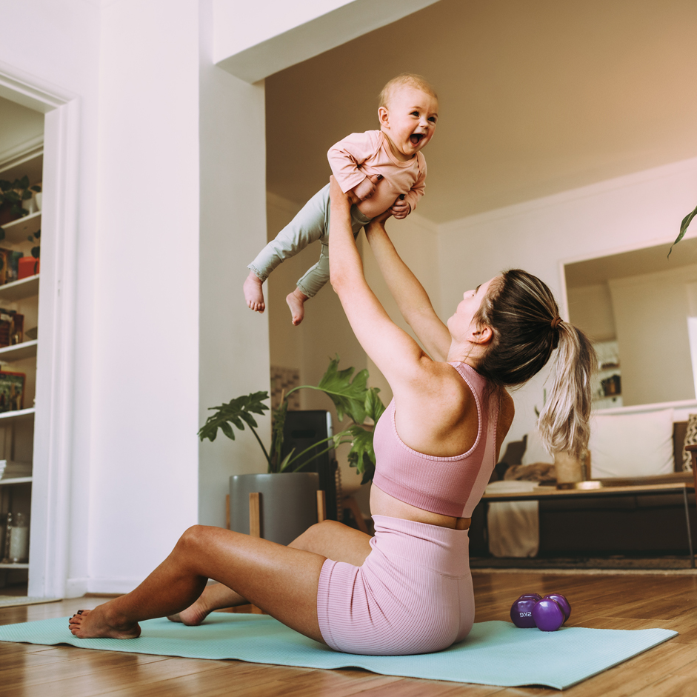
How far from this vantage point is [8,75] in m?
3.24

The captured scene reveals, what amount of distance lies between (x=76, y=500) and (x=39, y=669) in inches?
68.0

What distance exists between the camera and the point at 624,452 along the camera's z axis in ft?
16.5

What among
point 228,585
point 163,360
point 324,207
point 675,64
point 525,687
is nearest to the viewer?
point 525,687

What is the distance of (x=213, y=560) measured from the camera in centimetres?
156

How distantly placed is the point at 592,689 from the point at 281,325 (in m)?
5.08

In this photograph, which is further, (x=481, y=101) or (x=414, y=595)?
(x=481, y=101)

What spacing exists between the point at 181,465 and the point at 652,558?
3.06 metres

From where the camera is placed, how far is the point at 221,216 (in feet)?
10.5

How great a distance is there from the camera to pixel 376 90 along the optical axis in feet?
15.0

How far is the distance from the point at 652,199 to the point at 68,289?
180 inches

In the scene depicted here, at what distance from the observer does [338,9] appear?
117 inches

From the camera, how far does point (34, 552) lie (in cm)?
319

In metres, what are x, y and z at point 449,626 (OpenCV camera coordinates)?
(0.22, 0.60, 1.53)

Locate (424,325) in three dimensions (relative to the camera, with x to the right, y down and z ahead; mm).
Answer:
(196, -60, 1840)

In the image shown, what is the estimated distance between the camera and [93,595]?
10.4 feet

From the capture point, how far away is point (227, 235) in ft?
10.5

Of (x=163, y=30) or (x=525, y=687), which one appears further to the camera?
(x=163, y=30)

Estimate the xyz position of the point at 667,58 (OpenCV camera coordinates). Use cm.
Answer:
(195, -177, 430)

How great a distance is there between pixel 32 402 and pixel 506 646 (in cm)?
363

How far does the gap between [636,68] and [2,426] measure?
4.51 metres

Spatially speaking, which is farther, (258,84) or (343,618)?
(258,84)

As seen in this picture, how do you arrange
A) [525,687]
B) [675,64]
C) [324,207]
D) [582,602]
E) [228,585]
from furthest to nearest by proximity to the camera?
[675,64] > [582,602] > [324,207] > [228,585] > [525,687]
